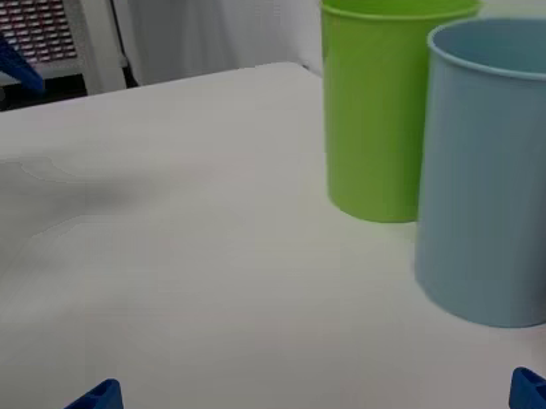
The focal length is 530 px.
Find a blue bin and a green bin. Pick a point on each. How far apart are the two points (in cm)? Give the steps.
Blue bin: pixel (518, 153), depth ~ 35.7 cm
Green bin: pixel (375, 56), depth ~ 47.8 cm
Difference across the image ~ 13.8 cm
Depth difference = 47.8 - 35.7 = 12.1 cm
Total distance = sqrt(difference across the image**2 + depth difference**2) = sqrt(13.8**2 + 12.1**2) = 18.4 cm
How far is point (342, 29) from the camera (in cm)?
48.4
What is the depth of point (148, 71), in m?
2.444
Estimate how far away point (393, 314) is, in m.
0.474
